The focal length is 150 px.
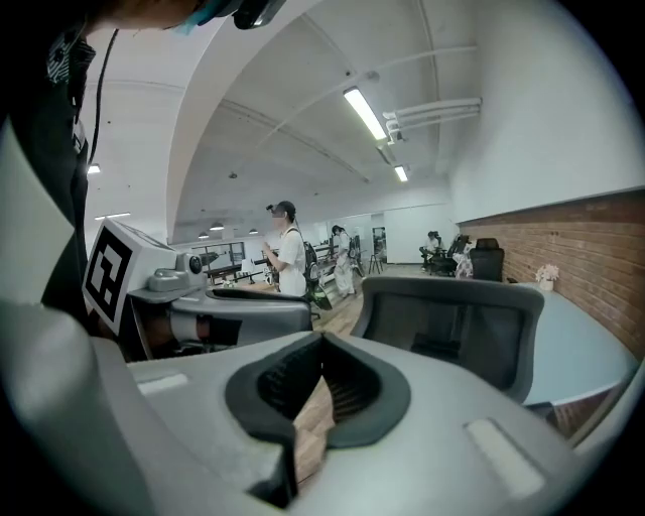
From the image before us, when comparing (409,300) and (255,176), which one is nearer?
(409,300)

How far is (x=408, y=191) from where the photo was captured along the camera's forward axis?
15.810 ft

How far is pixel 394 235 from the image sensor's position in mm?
5453

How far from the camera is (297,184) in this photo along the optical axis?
16.123 feet

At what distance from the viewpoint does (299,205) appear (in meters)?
5.770

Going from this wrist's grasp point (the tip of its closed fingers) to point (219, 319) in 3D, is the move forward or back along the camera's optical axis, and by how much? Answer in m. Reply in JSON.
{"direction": "back", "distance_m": 0.021}

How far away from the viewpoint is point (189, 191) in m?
3.476

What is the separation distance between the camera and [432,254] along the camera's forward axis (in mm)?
4174

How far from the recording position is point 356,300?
122.32 inches

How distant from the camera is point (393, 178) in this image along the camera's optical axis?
4.954 metres

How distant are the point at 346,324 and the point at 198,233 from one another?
6.596 m

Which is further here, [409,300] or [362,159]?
[362,159]

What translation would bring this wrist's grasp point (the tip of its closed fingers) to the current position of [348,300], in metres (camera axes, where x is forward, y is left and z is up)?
(3.044, -0.525, -0.864)

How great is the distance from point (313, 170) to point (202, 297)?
16.103 feet

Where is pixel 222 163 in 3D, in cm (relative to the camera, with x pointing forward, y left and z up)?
(286.2, 240.9, 223.5)

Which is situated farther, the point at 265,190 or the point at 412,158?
the point at 265,190

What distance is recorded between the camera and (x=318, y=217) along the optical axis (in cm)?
573.8

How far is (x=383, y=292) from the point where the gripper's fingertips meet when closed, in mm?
161

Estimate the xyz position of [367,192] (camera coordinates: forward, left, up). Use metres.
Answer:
(5.428, -1.660, 2.486)

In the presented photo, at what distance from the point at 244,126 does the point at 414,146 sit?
3.611 m

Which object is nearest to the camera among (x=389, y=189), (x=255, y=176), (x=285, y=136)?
(x=285, y=136)

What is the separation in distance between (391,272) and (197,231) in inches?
302.01

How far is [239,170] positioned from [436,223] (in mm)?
6366

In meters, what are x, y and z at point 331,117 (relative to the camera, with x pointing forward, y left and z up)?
(2.194, -0.131, 2.581)

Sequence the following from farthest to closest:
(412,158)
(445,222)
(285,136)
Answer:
(445,222) → (412,158) → (285,136)

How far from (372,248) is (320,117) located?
4544 millimetres

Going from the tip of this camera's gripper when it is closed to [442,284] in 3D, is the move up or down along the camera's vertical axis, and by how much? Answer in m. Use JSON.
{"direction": "up", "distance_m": 0.022}
